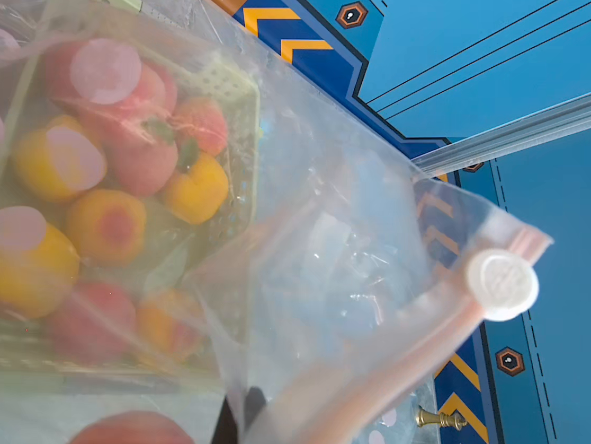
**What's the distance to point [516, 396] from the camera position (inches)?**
28.2 in.

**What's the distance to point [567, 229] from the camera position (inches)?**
28.8 in.

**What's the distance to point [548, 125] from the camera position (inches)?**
30.3 in.

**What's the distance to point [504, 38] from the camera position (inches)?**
24.1 in.

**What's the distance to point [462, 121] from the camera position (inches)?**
31.7 in.

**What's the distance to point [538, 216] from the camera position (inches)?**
30.2 in.

